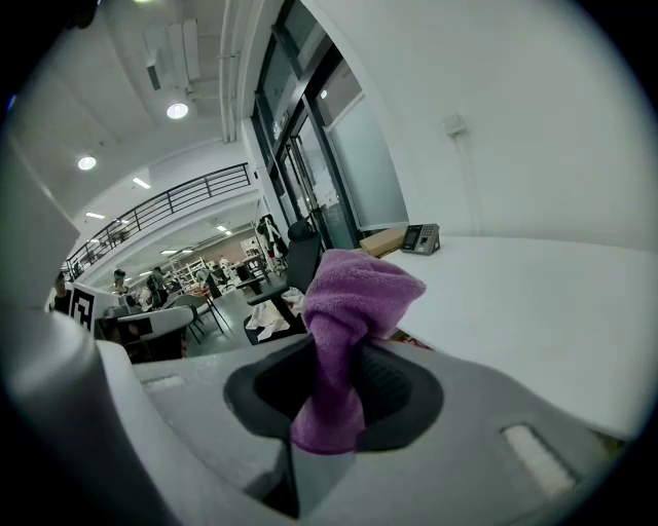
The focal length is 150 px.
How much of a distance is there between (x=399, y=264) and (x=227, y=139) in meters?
6.417

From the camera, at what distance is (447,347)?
0.672 feet

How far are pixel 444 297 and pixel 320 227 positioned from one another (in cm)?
231.5

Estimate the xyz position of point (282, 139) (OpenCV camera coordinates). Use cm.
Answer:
(-84.3, -205.6, 218.8)

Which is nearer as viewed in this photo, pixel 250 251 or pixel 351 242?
pixel 351 242

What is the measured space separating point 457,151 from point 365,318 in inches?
33.01

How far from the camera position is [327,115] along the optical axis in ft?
4.679

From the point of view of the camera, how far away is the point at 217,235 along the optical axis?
4679 mm

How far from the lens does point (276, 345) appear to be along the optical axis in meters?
0.079

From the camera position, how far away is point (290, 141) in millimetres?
2117

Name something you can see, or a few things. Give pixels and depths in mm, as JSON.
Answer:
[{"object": "cloth", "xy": [355, 298], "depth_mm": 86}]

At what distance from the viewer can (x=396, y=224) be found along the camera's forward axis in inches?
53.22

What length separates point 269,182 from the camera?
3.692 meters

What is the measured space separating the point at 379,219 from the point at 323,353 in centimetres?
158.7

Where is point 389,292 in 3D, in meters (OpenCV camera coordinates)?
(0.033, 0.019, 0.085)

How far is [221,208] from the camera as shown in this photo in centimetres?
395.7

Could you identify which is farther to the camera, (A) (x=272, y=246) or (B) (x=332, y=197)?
(A) (x=272, y=246)

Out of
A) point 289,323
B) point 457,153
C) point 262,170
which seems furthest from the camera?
point 262,170
